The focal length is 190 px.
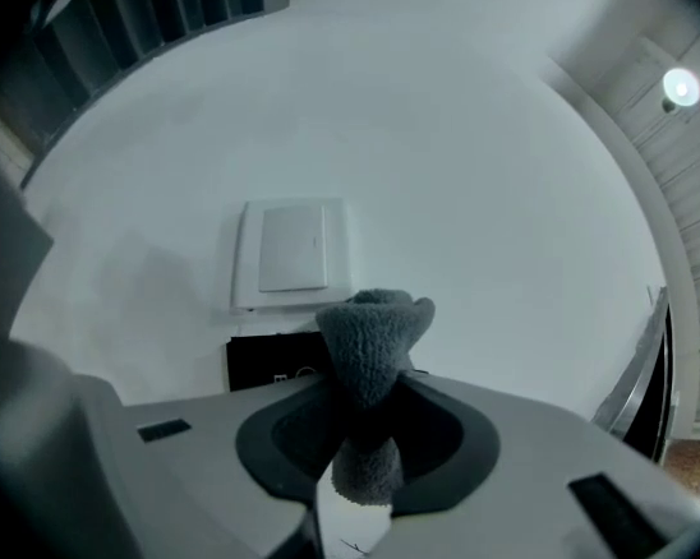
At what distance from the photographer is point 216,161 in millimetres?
137

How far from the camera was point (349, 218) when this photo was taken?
0.129 meters

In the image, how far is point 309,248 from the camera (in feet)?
0.394

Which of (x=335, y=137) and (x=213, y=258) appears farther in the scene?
(x=335, y=137)

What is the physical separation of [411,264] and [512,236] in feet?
0.360

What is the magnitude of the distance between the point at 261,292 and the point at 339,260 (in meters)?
0.051

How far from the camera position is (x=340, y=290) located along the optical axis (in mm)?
114

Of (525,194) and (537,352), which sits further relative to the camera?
(525,194)

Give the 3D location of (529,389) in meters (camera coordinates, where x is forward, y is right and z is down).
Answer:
(0.104, 0.140, 0.092)

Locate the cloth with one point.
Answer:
(369, 349)

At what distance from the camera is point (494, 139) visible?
0.564 ft

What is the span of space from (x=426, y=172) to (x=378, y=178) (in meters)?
0.045

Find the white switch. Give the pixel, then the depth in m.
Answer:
(294,254), 0.119 m

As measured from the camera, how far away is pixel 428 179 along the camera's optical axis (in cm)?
14.4

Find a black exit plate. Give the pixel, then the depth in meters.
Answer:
(273,361), 0.100 meters

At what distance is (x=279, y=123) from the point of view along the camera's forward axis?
152 millimetres

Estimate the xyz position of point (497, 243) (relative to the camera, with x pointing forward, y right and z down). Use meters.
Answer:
(0.133, 0.124, -0.030)

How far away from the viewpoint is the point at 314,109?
16.0cm

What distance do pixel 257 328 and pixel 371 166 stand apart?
14.6 cm
